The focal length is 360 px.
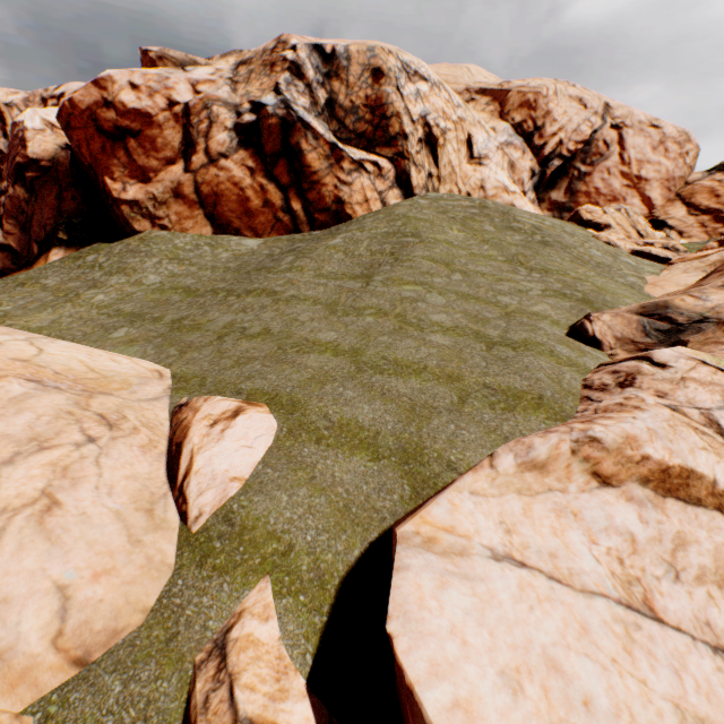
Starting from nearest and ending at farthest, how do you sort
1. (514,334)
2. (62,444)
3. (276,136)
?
1. (62,444)
2. (514,334)
3. (276,136)

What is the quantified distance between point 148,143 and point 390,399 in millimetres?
29224

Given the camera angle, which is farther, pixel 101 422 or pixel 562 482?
pixel 101 422

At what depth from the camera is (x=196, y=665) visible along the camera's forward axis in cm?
435

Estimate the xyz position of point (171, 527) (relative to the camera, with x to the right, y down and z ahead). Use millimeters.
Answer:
(-3293, 2863, 6254)

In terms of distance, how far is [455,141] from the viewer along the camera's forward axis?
32.8m

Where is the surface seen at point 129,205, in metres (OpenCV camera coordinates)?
(-16.99, -11.45, 26.45)

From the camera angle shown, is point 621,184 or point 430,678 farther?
point 621,184

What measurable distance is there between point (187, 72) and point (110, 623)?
3495cm

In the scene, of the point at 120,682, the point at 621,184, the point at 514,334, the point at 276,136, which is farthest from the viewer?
the point at 621,184

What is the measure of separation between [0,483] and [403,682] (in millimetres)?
6820

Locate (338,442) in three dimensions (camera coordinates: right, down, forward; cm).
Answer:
(-50, 176, 788)

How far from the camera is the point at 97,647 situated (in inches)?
184

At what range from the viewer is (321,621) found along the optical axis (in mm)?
4949

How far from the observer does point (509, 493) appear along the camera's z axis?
20.0 ft

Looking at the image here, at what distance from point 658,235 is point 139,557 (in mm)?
53606

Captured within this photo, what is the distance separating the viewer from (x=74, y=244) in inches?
1168

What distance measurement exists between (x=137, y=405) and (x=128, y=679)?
6.42 meters

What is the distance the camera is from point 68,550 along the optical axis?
5.36 meters

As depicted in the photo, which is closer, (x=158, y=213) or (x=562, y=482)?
(x=562, y=482)

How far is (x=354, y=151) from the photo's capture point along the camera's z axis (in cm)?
2811

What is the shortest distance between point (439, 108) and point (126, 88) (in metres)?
24.0

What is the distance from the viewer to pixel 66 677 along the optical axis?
4492mm
